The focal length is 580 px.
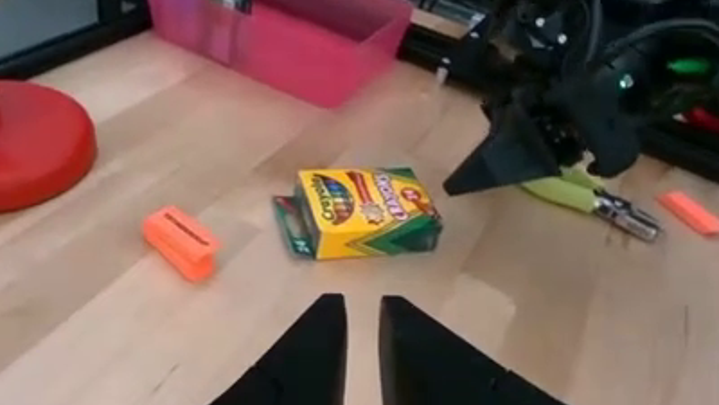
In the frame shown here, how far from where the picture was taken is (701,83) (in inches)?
14.79

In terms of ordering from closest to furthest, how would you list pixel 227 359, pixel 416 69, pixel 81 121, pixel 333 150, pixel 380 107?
pixel 227 359 < pixel 81 121 < pixel 333 150 < pixel 380 107 < pixel 416 69

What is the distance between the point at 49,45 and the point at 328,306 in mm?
569

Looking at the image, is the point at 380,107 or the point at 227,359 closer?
the point at 227,359

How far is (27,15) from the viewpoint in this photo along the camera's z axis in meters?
2.45

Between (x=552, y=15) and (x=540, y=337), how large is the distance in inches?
8.66

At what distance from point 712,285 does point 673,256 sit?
36mm

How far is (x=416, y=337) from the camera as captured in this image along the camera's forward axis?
8.6 centimetres

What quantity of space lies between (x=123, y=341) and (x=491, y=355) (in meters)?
0.23

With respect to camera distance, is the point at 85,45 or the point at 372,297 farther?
the point at 85,45

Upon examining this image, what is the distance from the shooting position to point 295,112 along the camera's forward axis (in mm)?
578

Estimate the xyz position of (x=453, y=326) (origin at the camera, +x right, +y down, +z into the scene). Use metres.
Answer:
(0.063, 0.085, 0.403)

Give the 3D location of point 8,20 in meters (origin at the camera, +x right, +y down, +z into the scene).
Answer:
(-1.520, -0.787, 2.386)

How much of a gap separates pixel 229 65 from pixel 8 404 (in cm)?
41.8

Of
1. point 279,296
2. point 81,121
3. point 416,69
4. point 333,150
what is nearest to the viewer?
point 279,296

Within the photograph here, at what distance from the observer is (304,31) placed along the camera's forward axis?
72.4 centimetres

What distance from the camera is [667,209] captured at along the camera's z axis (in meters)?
0.58

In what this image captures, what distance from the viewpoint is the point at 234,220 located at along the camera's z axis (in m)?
0.44

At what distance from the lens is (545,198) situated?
54.8cm

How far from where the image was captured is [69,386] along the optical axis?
304 mm

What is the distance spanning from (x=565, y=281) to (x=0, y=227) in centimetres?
41.7

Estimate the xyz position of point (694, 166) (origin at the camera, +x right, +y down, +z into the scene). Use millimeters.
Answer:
(349, -37, 644)
